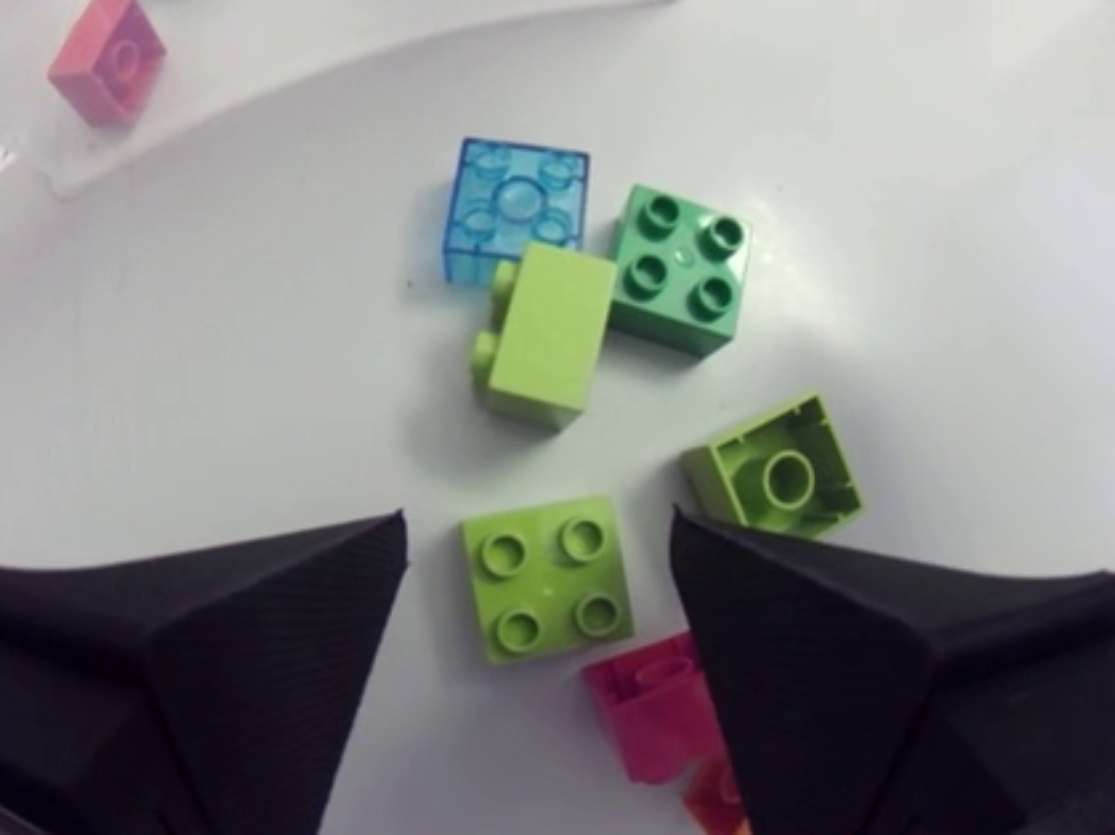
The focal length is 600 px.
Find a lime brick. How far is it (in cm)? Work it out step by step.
Location: (549, 583)
Edge pixels: (473, 593), (625, 564)
Apparent size = √((625 − 473)² + (593 − 564)²) = 155 px
Physical size ≈ 3.2 cm
Distance = focal length × physical size / apparent size = 600 × 3.2 / 155 = 12.4 cm
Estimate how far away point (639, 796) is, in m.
0.13
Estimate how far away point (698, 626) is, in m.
0.09
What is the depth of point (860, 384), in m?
0.15
